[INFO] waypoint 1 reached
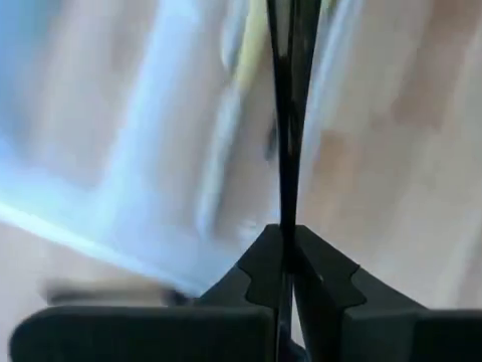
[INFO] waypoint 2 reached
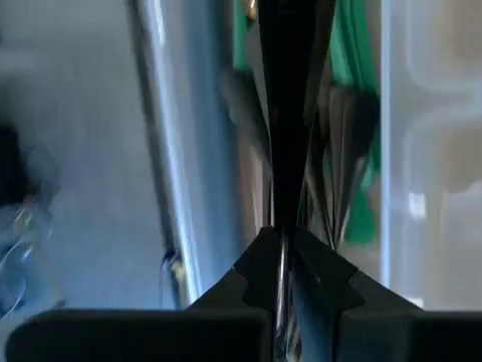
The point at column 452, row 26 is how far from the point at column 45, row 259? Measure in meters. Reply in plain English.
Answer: Approximately 2.503 m.
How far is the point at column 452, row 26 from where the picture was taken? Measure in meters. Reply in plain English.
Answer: That's 0.133 m.
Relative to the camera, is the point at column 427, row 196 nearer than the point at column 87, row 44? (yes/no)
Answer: Yes.
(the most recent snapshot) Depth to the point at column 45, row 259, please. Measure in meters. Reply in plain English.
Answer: Estimated at 2.158 m.
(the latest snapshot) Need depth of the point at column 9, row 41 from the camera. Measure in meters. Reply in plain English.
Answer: I'd estimate 1.789 m.
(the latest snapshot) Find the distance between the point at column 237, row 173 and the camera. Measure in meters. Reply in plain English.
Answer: Looks like 0.204 m.
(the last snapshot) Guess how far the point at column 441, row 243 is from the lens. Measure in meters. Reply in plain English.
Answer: I'd estimate 0.158 m.
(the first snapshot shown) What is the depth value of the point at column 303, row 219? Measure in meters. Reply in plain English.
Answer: About 0.224 m from the camera.
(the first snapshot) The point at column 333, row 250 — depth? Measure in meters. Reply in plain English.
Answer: Approximately 0.084 m.
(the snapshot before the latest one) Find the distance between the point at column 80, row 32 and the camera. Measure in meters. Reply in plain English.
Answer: Depth: 0.259 m.
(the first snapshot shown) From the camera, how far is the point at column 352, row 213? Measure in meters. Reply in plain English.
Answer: Estimated at 0.217 m.
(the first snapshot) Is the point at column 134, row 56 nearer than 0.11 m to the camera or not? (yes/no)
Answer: No.
